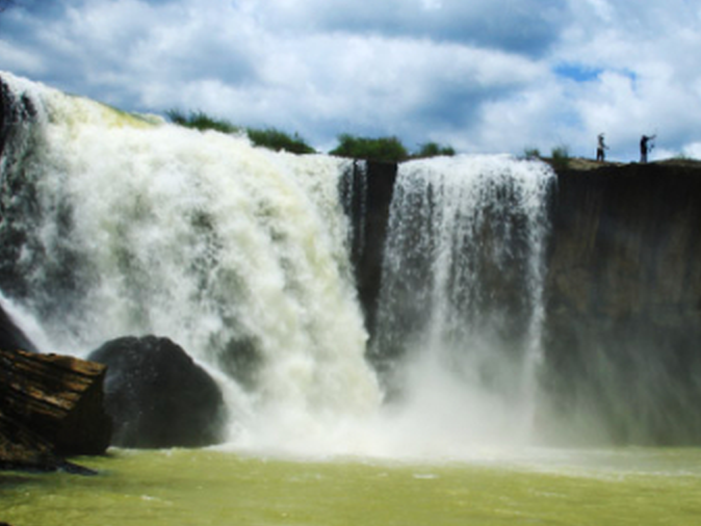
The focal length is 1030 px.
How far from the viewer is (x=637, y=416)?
2761cm

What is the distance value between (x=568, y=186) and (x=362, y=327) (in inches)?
263

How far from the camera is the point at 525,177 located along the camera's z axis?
2679 cm

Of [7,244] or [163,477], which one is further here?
[7,244]

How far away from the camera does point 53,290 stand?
21984 mm

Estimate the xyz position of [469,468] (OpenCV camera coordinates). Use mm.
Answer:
(1925, 3341, 16447)

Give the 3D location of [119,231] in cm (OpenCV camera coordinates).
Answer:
(-494, -64, 2273)

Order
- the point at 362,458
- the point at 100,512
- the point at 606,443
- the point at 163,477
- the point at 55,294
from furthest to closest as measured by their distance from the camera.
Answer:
the point at 606,443
the point at 55,294
the point at 362,458
the point at 163,477
the point at 100,512

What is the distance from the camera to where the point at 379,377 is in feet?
86.2

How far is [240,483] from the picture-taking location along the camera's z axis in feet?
43.3

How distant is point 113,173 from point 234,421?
21.7 ft

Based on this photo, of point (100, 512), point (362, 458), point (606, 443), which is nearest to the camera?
point (100, 512)

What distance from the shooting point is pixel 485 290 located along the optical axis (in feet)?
88.1

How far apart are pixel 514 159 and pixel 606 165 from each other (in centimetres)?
239

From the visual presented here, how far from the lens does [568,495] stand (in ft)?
42.8

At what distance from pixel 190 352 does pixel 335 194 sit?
651cm

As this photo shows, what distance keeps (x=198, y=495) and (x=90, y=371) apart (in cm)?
533

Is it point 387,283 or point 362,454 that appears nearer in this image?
point 362,454

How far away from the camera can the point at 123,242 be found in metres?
22.7

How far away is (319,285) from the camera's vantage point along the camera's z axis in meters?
24.6

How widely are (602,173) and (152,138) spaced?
11.4 metres

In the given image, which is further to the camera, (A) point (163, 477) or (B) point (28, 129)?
(B) point (28, 129)

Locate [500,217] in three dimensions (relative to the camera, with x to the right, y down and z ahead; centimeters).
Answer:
(390, -118, 2675)
